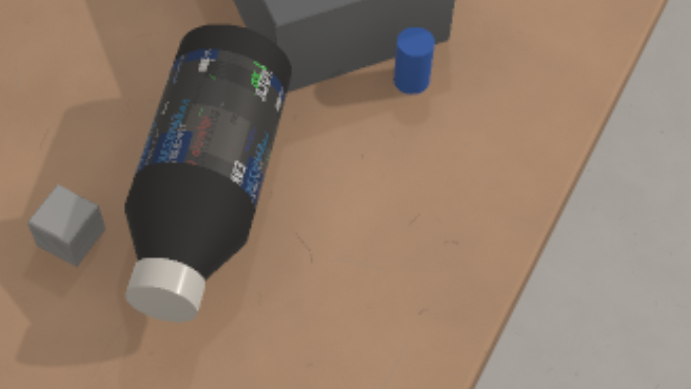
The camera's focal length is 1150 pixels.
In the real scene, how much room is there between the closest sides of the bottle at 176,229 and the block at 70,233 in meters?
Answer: 0.014
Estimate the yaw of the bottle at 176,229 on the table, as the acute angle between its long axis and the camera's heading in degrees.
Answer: 9
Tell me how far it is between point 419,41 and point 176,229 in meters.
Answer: 0.153
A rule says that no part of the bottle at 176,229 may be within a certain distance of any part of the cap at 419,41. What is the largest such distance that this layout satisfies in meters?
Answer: 0.051
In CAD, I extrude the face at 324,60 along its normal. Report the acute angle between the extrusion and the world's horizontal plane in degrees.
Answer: 0
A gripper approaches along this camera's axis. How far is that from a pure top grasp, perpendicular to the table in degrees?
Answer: 32
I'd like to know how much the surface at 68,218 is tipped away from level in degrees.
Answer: 1
